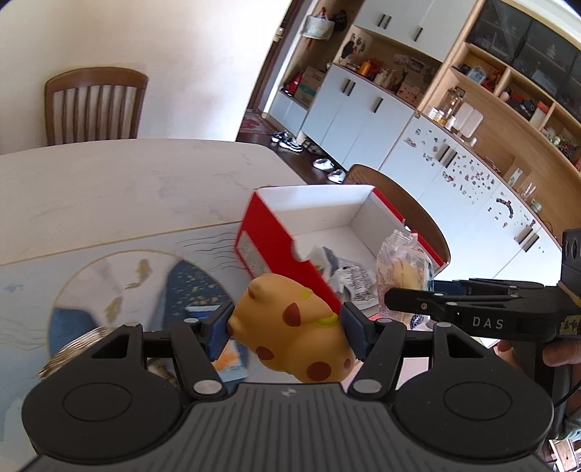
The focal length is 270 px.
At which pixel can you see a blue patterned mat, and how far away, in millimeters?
(109, 276), 278 millimeters

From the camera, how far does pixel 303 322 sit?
117mm

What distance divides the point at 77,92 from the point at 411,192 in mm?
2152

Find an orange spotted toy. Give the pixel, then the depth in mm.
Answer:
[294,327], 117 mm

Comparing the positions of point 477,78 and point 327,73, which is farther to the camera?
point 327,73

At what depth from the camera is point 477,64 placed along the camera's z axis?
1.340 m

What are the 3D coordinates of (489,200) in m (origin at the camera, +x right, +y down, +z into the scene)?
(1.358, -0.288, 1.439)

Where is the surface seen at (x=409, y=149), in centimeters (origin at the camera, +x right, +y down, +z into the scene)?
(92.2, -71.5, 183.2)

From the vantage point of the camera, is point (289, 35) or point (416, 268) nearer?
point (416, 268)

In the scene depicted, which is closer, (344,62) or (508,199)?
(508,199)

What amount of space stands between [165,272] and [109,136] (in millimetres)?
984

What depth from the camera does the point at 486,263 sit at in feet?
4.994

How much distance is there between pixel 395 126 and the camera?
1870mm

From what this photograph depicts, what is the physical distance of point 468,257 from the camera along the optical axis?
5.341 ft

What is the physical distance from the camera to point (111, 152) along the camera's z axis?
0.431 metres

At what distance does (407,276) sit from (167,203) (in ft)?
1.200

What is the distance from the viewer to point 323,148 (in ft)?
8.183

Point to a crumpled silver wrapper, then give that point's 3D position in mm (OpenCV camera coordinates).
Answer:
[73, 345], at (-197, 94, 177)

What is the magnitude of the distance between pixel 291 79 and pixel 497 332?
3.178m

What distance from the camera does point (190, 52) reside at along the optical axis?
2.921ft
